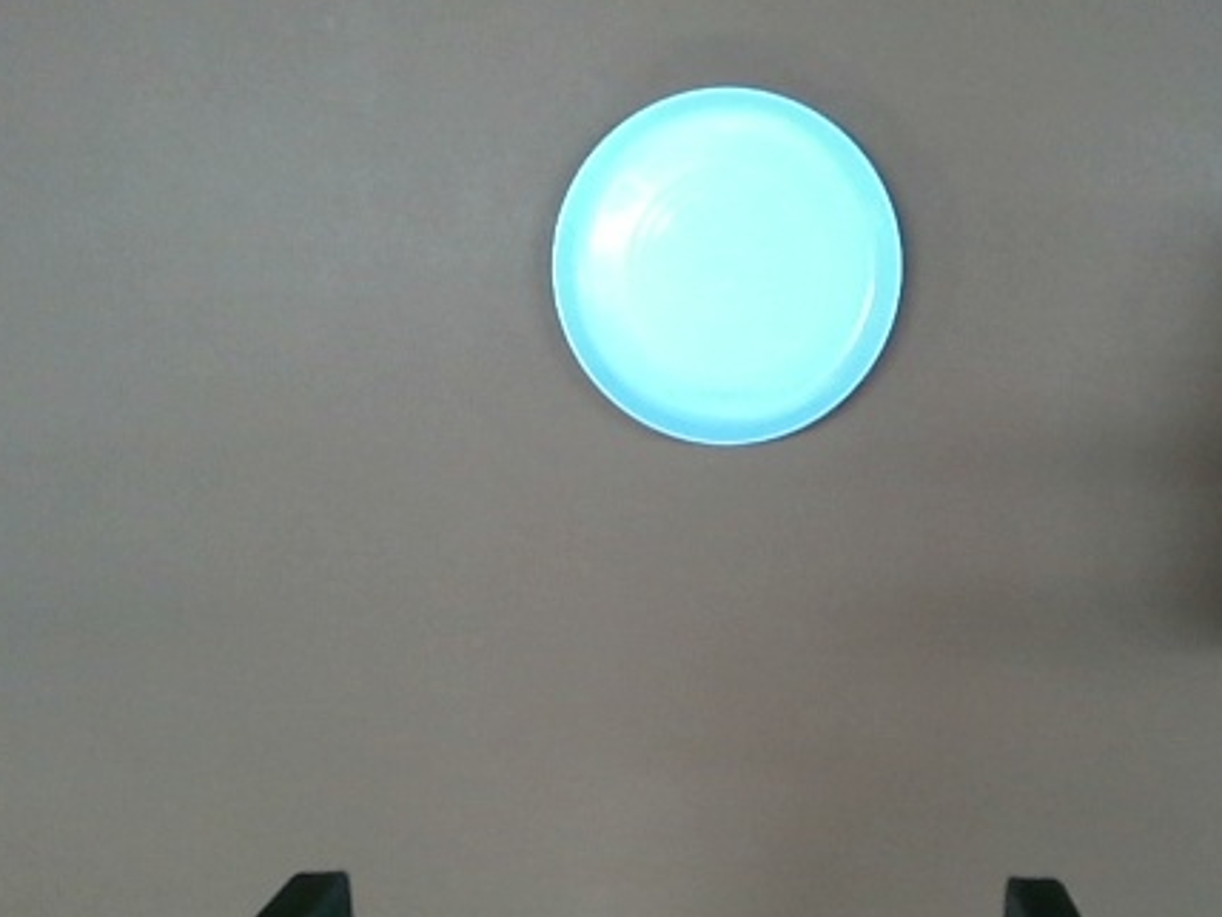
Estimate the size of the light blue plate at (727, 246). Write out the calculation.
Real size ≈ 18.4 cm
Edge pixels: (727, 89), (727, 442)
Size in the image = 442 − 89 = 353 px
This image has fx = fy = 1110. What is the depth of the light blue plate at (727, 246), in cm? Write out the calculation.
Distance from the camera = focal length × real size / size in the image = 1110 × 18.4 / 353 = 57.9 cm
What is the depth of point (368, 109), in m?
0.590
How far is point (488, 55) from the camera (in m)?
0.583
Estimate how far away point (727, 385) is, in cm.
60.8
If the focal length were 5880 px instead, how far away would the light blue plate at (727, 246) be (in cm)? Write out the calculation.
Distance from the camera = focal length × real size / size in the image = 5880 × 18.4 / 353 = 306.5 cm
